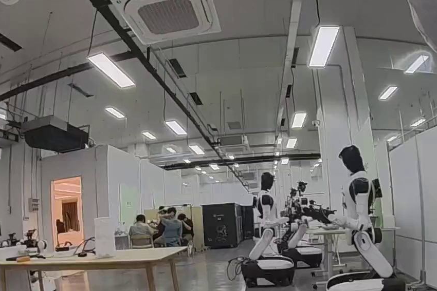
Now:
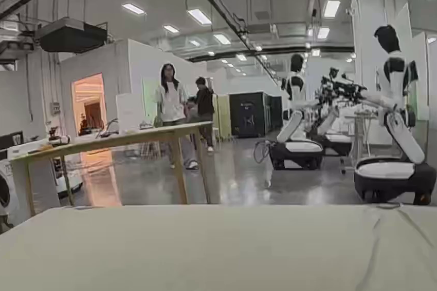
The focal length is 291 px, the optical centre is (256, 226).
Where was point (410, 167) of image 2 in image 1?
[379, 282]
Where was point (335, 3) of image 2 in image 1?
[302, 115]
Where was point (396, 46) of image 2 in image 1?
[360, 166]
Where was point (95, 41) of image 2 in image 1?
[76, 143]
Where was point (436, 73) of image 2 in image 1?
[399, 181]
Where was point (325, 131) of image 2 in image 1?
[296, 243]
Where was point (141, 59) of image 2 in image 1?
[119, 166]
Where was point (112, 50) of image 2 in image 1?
[92, 154]
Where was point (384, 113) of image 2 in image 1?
[351, 233]
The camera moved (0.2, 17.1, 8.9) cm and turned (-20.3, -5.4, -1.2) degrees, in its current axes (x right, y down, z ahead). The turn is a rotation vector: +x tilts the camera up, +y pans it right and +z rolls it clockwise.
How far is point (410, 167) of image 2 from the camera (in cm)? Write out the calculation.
Match in image 1: (379, 282)
Lens distortion: too large to triangulate
Depth by eye ≈ 216.1 cm
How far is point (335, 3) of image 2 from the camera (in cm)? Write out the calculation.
Match in image 1: (302, 115)
Lens distortion: too large to triangulate
Depth by eye ≈ 526.9 cm
